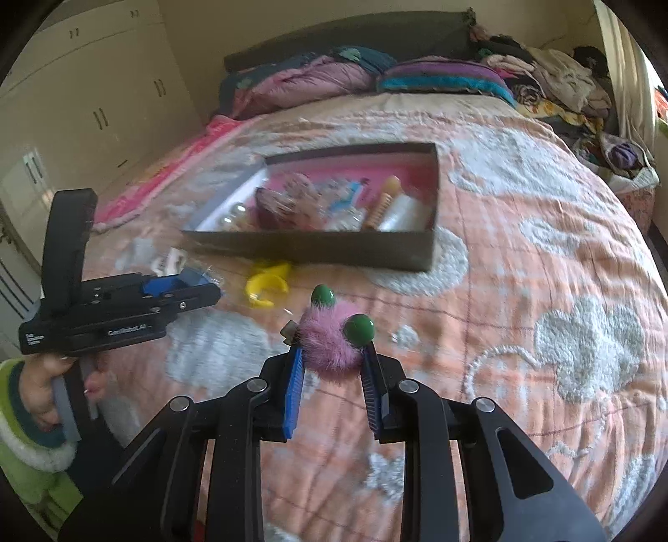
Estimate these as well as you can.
Q: Give me the depth of the spot at column 364, row 306. Answer in meters.
A: 0.197
Q: please estimate depth for the spot at column 256, row 164
Answer in meters.
A: 0.414
Q: What depth would a depth sensor at the camera report for the spot at column 283, row 202 in meters?
A: 0.275
Q: Which one is more in the foreground, the spot at column 398, row 124 or the spot at column 464, row 292?
A: spot at column 464, row 292
